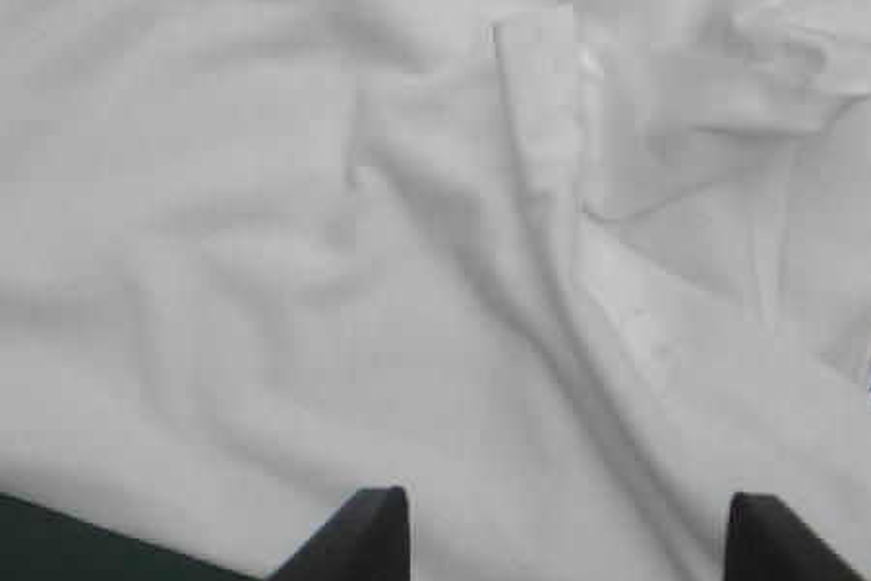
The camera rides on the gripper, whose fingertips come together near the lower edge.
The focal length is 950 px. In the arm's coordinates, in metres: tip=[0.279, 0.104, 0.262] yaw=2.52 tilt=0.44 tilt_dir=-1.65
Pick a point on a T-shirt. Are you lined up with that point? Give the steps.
T-shirt: at (328, 179)
Spot straight below the gripper: (691, 424)
Offset right in the picture ≈ -0.121 m
Offset up in the picture ≈ 0.076 m
Picture right, in the arm's axes = (cos(yaw), sin(yaw)) = (cos(2.52), sin(2.52)) = (-0.813, 0.582)
Picture up, in the arm's axes = (-sin(yaw), cos(yaw)) = (-0.582, -0.813)
Move = offset right · picture right + offset up · picture up = -0.121 · (-0.813, 0.582) + 0.076 · (-0.582, -0.813) = (0.054, -0.132) m
Target = tip + move = (0.279, 0.104) + (0.054, -0.132) = (0.333, -0.028) m
Distance to move = √(0.054² + (-0.132)²) = 0.143 m
Lined up (within 0.02 m)? 0.143 ≥ 0.02, so no
